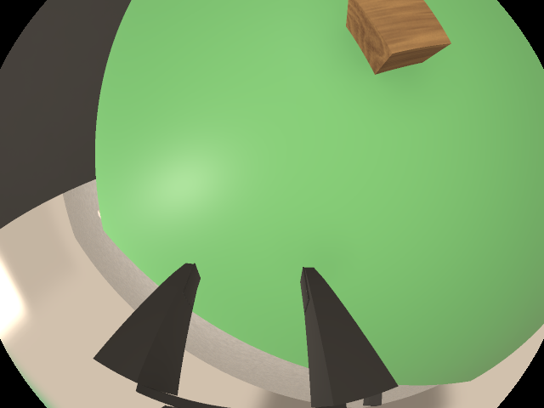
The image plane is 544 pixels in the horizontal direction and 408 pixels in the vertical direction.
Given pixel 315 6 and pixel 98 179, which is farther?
pixel 98 179

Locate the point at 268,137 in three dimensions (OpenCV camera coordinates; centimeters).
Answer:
(-0.3, -4.4, 12.1)

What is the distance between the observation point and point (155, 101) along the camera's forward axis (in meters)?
0.134

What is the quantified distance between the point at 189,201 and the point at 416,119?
0.628ft

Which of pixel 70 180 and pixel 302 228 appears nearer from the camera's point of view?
pixel 302 228

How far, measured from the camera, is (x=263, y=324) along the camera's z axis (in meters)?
0.209

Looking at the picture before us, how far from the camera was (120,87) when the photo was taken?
140 mm

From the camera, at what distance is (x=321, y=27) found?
0.263ft

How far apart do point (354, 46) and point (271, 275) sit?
0.194 metres

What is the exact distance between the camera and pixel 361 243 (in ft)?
0.424

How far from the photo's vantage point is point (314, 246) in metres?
0.142

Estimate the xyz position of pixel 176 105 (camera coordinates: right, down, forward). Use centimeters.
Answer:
(-8.1, -8.3, 13.0)

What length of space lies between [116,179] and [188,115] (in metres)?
0.165

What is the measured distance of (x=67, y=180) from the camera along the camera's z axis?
277mm

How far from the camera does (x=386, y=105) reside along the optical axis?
9.0cm

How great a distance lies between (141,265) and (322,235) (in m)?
0.302

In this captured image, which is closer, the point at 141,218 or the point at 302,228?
the point at 302,228
